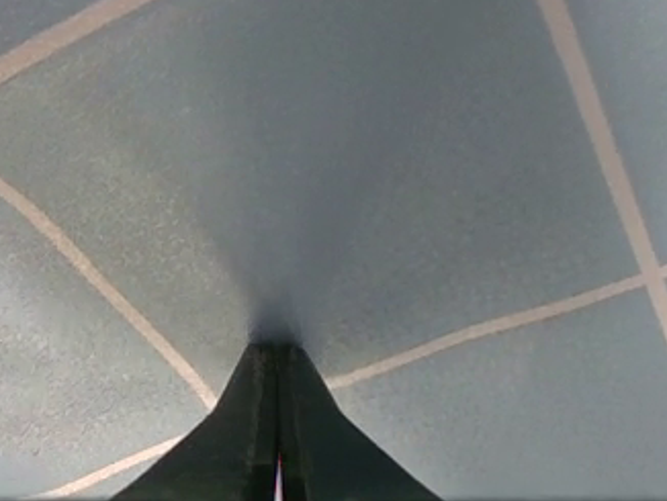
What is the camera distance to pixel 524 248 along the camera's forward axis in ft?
0.431

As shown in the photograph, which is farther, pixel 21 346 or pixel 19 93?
pixel 21 346

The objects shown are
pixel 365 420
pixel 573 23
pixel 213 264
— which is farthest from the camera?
pixel 365 420

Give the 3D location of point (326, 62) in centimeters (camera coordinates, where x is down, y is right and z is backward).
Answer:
(-2.6, -0.1, -11.0)

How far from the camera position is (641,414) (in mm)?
160

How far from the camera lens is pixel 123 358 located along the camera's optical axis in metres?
0.147

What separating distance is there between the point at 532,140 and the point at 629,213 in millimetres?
22

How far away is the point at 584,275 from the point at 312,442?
62 millimetres

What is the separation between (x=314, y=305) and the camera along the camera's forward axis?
0.457 ft

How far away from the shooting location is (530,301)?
0.139m

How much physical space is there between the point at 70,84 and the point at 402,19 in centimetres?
4.7

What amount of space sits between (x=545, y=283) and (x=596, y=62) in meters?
0.041

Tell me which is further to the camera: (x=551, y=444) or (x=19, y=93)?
(x=551, y=444)

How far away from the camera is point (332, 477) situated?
3.42 inches

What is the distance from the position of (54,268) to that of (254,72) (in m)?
0.051

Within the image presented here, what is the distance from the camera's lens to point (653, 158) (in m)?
0.121

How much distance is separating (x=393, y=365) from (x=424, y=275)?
23mm

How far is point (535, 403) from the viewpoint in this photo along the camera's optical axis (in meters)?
0.157

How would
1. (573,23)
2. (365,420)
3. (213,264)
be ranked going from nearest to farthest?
(573,23) → (213,264) → (365,420)

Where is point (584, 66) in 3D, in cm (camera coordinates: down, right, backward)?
(-2.5, 3.4, -11.1)

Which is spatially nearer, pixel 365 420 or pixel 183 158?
pixel 183 158

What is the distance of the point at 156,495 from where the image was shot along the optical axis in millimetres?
80

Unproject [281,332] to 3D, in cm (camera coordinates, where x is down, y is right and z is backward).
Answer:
(1.5, -0.9, -14.3)
